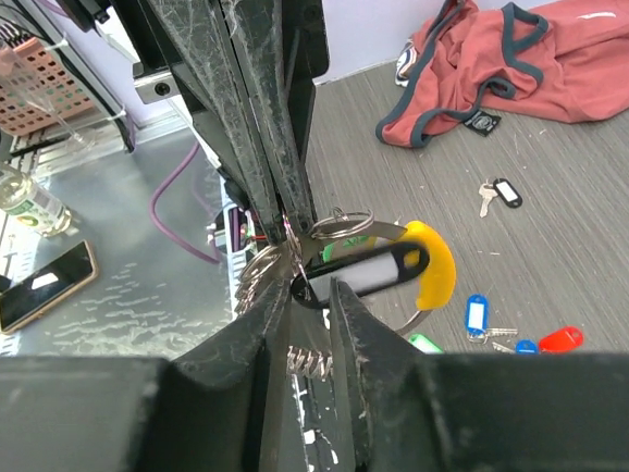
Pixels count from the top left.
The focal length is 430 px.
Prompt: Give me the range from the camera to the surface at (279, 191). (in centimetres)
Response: It's about 12.8 cm away.

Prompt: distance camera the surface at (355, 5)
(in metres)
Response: Somewhere near 0.700 m.

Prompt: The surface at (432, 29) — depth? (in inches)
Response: Approximately 26.7 in.

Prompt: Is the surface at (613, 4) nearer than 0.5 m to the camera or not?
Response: nope

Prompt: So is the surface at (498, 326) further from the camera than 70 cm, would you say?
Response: nope

